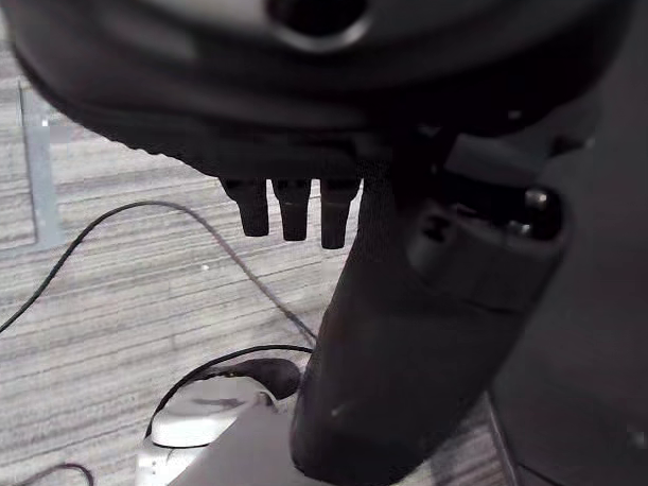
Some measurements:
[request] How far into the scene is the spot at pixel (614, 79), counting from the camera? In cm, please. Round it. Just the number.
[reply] 20
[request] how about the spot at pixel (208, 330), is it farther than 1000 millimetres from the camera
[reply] no
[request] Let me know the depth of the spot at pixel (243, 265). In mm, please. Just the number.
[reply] 613
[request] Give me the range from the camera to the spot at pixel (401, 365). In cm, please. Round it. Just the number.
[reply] 7
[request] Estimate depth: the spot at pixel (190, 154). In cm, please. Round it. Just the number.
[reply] 7
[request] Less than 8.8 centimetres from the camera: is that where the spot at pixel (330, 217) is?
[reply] no
